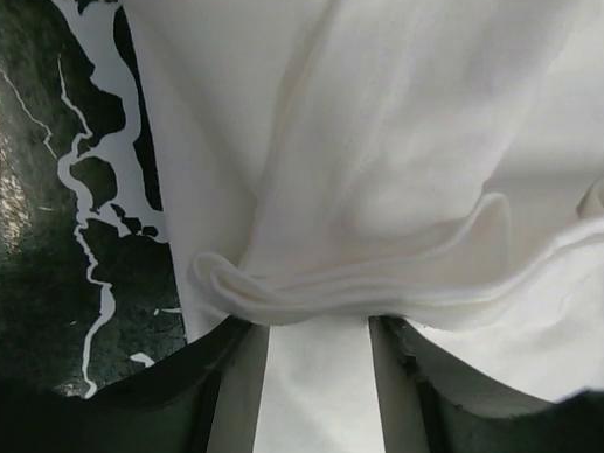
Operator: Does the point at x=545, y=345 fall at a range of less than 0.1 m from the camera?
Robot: No
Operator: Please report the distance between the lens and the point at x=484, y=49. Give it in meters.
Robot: I'd say 0.126 m.
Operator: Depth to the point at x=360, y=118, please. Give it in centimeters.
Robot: The depth is 12.5 cm.
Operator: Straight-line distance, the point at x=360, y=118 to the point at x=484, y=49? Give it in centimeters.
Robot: Roughly 4.0 cm in a straight line.
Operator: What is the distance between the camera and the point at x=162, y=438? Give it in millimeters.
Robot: I'd estimate 64 mm.
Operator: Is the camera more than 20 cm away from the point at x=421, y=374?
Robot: No
